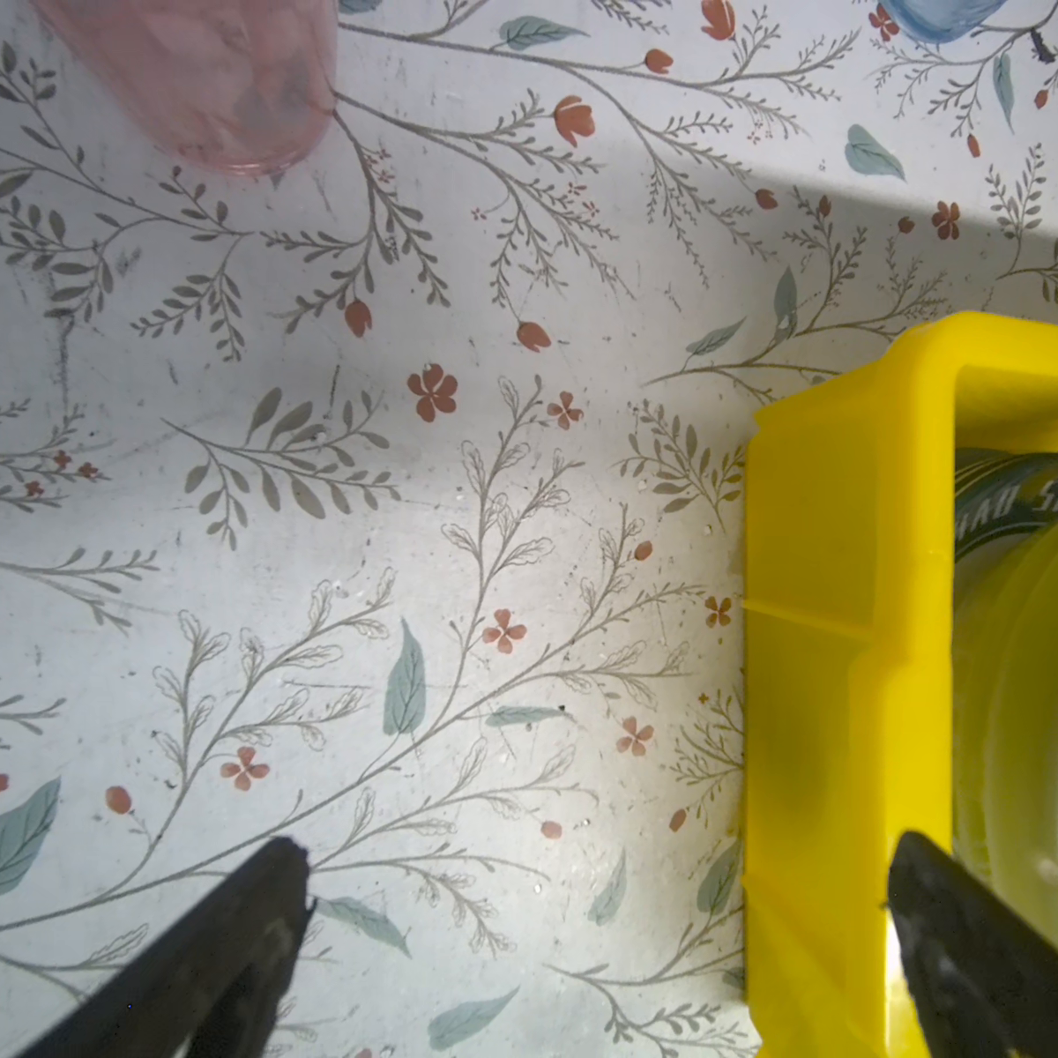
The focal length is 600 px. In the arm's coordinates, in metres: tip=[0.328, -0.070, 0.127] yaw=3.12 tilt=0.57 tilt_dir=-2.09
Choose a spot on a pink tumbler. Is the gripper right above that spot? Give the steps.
Pink tumbler: at (218, 71)
Going straight down, the gripper lands at: (489, 698)
Gap right in the picture ~ -0.082 m
Gap up in the picture ~ 0.182 m
Picture right, in the arm's axes = (cos(yaw), sin(yaw)) = (cos(3.12), sin(3.12)) = (-1.000, 0.022)
Picture up, in the arm's axes = (-sin(yaw), cos(yaw)) = (-0.022, -1.000)
Move = gap right * picture right + gap up * picture up = -0.082 * (-1.000, 0.022) + 0.182 * (-0.022, -1.000) = (0.078, -0.184) m
Target = tip + move = (0.328, -0.070) + (0.078, -0.184) = (0.406, -0.254) m
Length of the move = sqrt(0.078**2 + (-0.184)**2) = 0.200 m
Lined up (within 0.02 m)? 0.200 >= 0.02, so no
